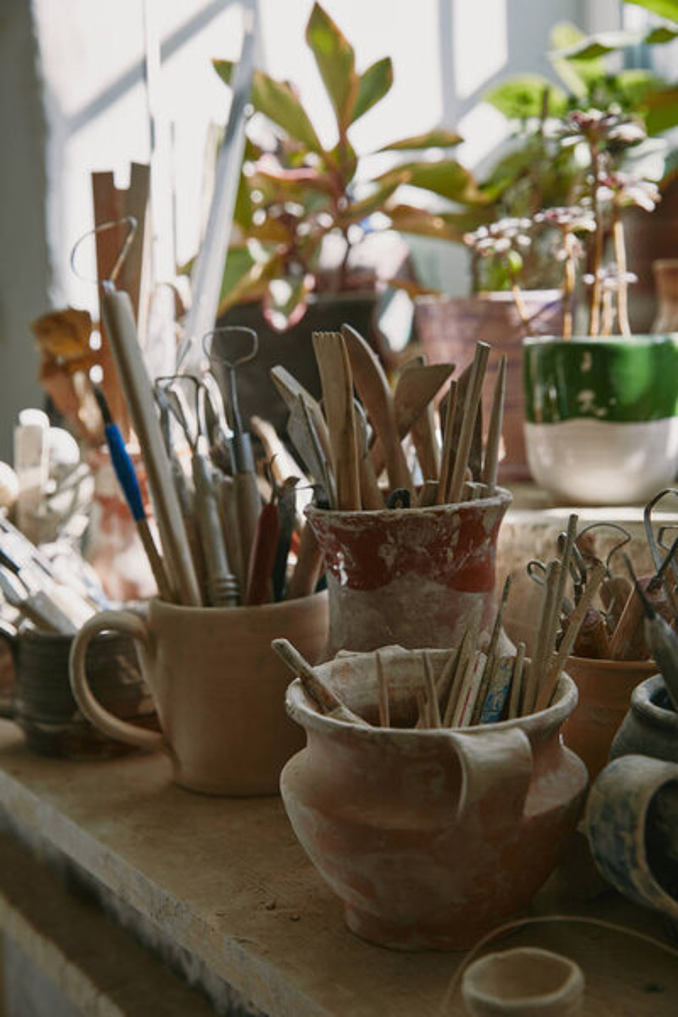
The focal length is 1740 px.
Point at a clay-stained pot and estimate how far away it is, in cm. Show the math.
Position in the image: (427, 809)
Opposite edges: (299, 755), (556, 860)
Span in the image = √((556 - 299)² + (860 - 755)²) = 278 px
Physical span ≈ 10.6 cm
Depth = focal length × physical span / span in the image = 1740 × 10.6 / 278 = 66.3 cm
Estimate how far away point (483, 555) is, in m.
0.784
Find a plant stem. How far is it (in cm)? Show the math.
Position in the image: (595, 248)
Opposite edges: (595, 148), (595, 334)
Span in the image = 334 - 148 = 186 px
Physical span ≈ 10.5 cm
Depth = focal length × physical span / span in the image = 1740 × 10.5 / 186 = 98.2 cm
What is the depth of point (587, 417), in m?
0.935
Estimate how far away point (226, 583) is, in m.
0.847
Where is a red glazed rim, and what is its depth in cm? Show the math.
Position in the image: (427, 509)
Opposite edges: (305, 514), (512, 499)
Span in the image = √((512 - 305)² + (514 - 499)²) = 208 px
Physical span ≈ 9.3 cm
Depth = focal length × physical span / span in the image = 1740 × 9.3 / 208 = 77.8 cm
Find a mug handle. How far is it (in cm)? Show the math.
Position in the image: (83, 683)
Opposite edges: (97, 614), (124, 741)
Span in the image = √((124 - 97)² + (741 - 614)²) = 130 px
Physical span ≈ 6.4 cm
Depth = focal length × physical span / span in the image = 1740 × 6.4 / 130 = 85.7 cm
